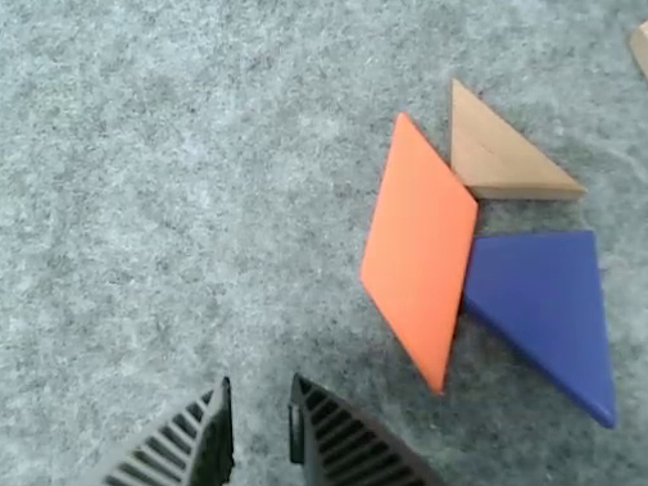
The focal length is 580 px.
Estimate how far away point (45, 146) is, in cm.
18.9
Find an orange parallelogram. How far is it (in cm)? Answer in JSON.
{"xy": [421, 248], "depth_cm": 15.0}
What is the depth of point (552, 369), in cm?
13.8
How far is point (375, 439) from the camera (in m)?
0.104
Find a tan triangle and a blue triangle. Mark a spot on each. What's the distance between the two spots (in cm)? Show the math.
Tan triangle: pixel (498, 157), depth ≈ 15.0 cm
Blue triangle: pixel (551, 313), depth ≈ 14.0 cm
Offset across the image ≈ 4.1 cm
Depth offset = 15.0 − 14.0 = 1.0 cm
Total distance = √(offset across the image² + depth offset²) = √(4.1² + 1.0²) = 4.2 cm
